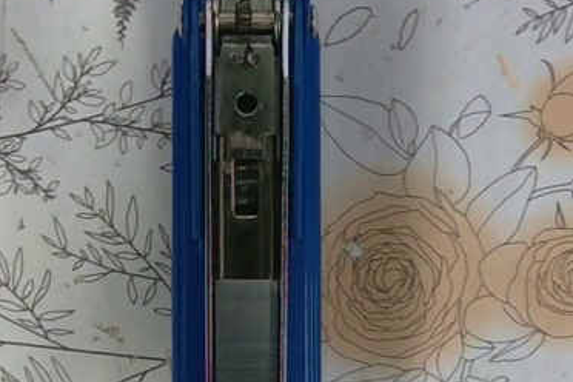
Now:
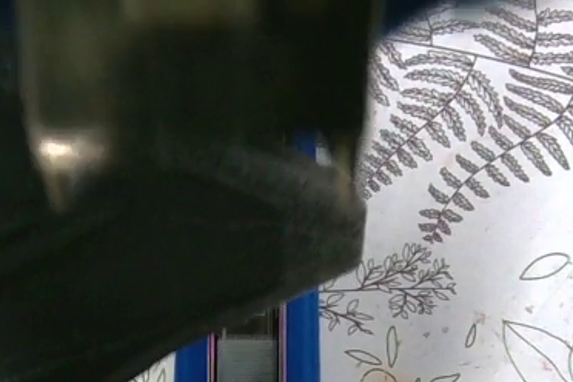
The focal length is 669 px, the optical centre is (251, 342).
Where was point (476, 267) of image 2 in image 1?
hidden
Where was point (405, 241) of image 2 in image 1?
hidden
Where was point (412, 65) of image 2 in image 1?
out of view
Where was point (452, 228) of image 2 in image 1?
hidden
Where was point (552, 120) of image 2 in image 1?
out of view
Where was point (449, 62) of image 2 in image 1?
out of view
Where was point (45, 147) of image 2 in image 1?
out of view
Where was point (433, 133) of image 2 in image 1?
out of view
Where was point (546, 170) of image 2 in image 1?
out of view
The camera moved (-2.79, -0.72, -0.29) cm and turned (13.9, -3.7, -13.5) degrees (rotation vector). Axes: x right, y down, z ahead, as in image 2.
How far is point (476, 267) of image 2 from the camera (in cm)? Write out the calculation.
In image 1: hidden, so can't triangulate
Depth by eye ≈ 16.1 cm
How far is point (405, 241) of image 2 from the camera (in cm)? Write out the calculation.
In image 1: hidden, so can't triangulate
Depth by eye ≈ 16.3 cm
